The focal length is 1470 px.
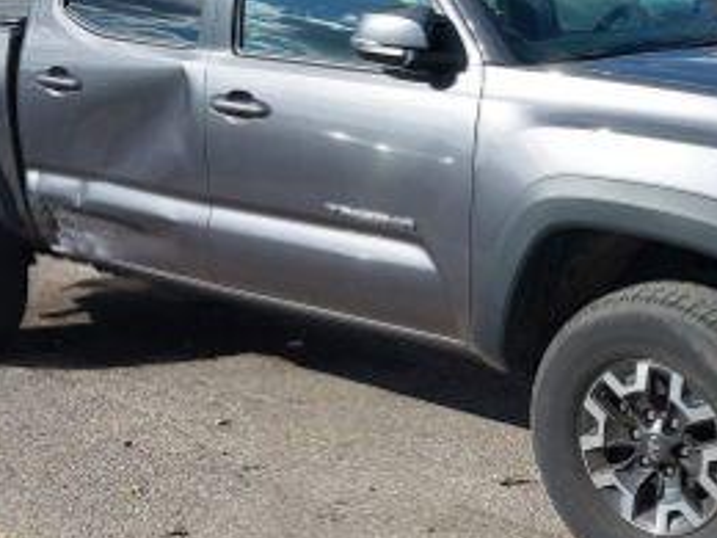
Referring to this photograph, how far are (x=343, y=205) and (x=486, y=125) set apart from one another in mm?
605

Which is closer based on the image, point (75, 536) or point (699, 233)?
point (699, 233)

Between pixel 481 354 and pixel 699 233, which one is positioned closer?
pixel 699 233

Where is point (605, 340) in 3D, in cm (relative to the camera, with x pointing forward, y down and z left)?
(389, 19, -66)

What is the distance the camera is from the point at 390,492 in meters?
4.71

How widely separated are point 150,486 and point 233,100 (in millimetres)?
1270

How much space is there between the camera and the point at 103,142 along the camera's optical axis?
5.35 metres

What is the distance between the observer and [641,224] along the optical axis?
3.79 metres

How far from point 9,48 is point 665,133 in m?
2.86

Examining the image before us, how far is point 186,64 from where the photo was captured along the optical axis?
16.5ft

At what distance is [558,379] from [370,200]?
0.85 metres

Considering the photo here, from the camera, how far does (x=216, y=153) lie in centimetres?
492

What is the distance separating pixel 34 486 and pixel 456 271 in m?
1.60

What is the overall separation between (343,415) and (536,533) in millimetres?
1256

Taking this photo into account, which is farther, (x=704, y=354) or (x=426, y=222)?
(x=426, y=222)

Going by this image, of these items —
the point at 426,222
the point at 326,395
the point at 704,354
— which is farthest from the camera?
the point at 326,395

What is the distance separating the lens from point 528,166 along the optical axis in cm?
403

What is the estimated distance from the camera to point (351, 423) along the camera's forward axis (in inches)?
211

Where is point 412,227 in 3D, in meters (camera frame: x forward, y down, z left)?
(4.37, -0.12, -0.16)

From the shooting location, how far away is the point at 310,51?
4.71 meters

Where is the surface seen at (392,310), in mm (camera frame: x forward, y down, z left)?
(4512, 126, -108)

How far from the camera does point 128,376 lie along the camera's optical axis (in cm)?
601

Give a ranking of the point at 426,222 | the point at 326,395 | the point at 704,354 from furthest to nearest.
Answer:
the point at 326,395, the point at 426,222, the point at 704,354
